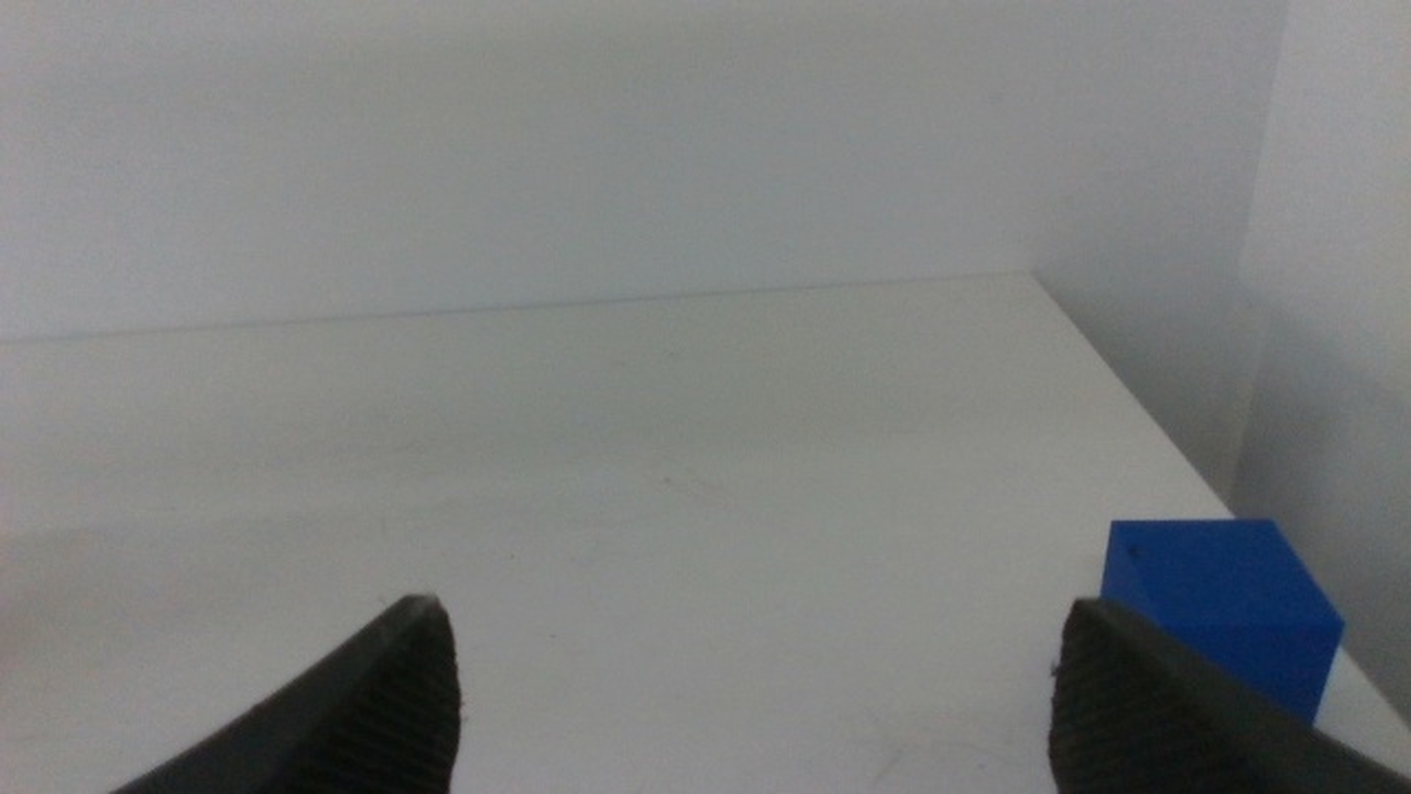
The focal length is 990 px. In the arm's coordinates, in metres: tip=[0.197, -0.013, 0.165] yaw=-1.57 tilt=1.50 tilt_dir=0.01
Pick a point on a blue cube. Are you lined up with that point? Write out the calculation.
Blue cube: at (1220, 614)
Going straight down, the gripper lands: below the picture
Offset right in the picture ≈ 0.130 m
Offset up in the picture ≈ 0.136 m
Picture right, in the arm's axes = (cos(yaw), sin(yaw)) = (cos(-1.57), sin(-1.57)) = (0.001, -1.000)
Picture up, in the arm's axes = (-sin(yaw), cos(yaw)) = (1.000, 0.001)
Move = offset right · picture right + offset up · picture up = 0.130 · (0.001, -1.000) + 0.136 · (1.000, 0.001) = (0.136, -0.130) m
Goal = tip + move = (0.197, -0.013) + (0.136, -0.130) = (0.333, -0.143) m
Length of the move = √(0.136² + (-0.130)²) = 0.188 m
Lined up (within 0.02 m)? 0.188 ≥ 0.02, so no
